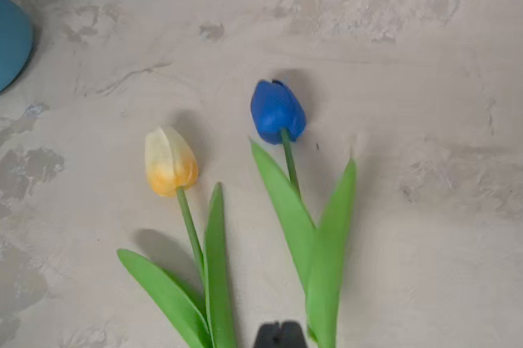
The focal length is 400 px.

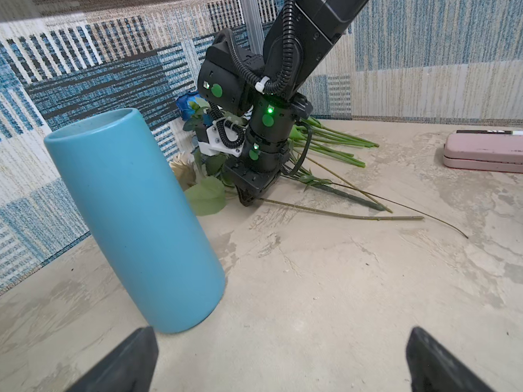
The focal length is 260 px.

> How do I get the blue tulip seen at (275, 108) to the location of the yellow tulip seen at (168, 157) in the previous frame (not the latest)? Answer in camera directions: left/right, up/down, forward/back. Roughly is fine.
Left: 7 centimeters / down: 3 centimeters / back: 0 centimeters
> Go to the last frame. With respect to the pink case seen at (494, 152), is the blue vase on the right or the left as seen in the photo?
Left
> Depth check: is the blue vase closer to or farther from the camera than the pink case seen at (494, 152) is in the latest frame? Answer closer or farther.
Closer
